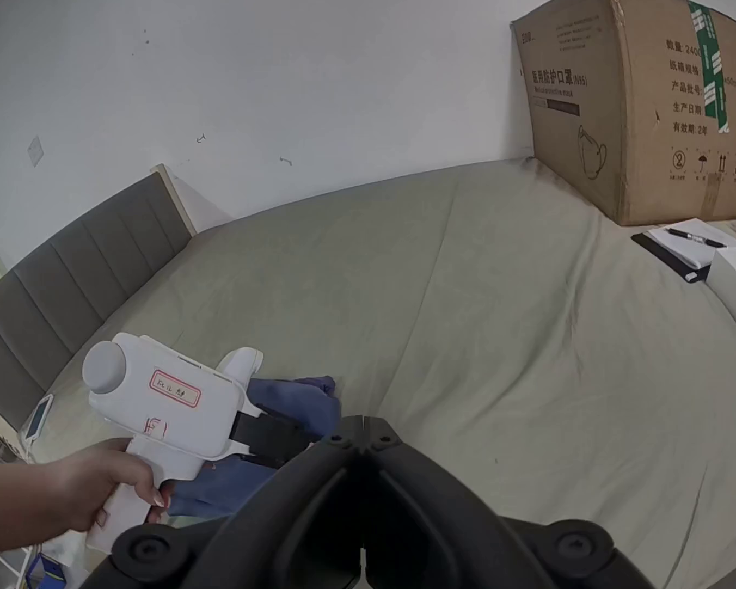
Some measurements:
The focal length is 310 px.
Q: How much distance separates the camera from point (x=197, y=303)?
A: About 67.2 centimeters
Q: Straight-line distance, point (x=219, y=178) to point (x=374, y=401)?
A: About 121.3 centimeters
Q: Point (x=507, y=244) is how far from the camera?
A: About 52.7 centimeters
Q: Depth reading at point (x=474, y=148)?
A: About 98.9 centimeters
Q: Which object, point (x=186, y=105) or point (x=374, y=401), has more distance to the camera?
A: Point (x=186, y=105)
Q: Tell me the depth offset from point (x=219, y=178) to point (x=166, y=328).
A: About -54.7 centimeters
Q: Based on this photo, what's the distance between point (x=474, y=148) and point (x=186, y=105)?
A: About 114.8 centimeters
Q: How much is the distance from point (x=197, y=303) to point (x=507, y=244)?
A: About 69.0 centimeters
